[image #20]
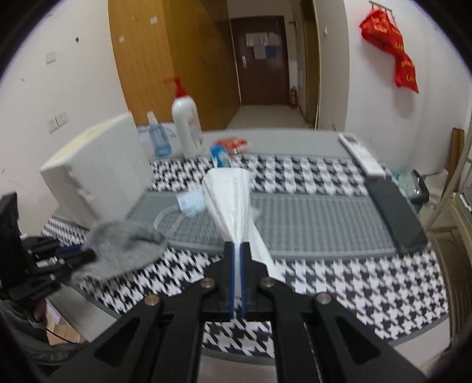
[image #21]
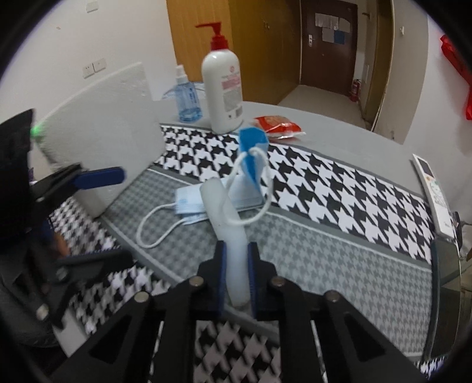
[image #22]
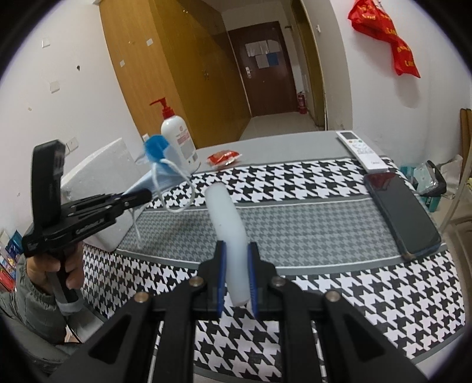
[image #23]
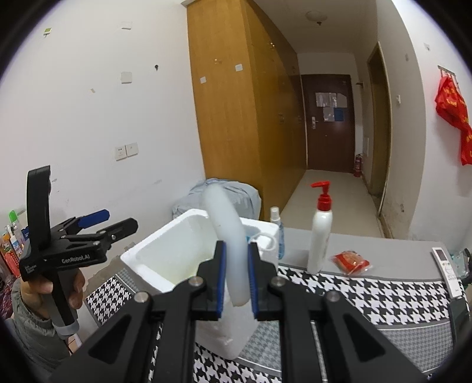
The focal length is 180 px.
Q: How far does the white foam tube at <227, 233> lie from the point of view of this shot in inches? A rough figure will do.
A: 5 inches
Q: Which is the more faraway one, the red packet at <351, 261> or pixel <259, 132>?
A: pixel <259, 132>
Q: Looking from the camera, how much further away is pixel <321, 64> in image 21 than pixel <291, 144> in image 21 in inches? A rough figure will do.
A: 83 inches
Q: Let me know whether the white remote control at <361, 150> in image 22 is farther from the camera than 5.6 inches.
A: yes
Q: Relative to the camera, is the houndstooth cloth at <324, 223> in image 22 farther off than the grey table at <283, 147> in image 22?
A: no
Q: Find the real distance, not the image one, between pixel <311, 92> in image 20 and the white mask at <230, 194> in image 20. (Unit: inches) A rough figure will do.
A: 109 inches
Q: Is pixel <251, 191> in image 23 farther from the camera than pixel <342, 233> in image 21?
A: yes
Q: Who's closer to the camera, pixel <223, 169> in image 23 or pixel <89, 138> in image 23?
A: pixel <89, 138> in image 23
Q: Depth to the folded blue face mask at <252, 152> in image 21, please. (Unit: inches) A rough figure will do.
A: 5 inches
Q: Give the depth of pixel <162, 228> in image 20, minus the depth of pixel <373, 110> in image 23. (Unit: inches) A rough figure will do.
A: -60 inches
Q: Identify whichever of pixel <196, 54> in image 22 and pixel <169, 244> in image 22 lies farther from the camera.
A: pixel <196, 54> in image 22
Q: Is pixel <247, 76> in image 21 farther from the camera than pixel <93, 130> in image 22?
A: yes
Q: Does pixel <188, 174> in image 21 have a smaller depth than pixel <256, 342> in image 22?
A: no
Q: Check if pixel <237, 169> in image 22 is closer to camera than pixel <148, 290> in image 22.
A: no
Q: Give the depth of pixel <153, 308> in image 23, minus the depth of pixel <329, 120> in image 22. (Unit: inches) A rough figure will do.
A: -61 inches
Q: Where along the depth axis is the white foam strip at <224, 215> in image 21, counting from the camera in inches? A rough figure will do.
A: 5 inches
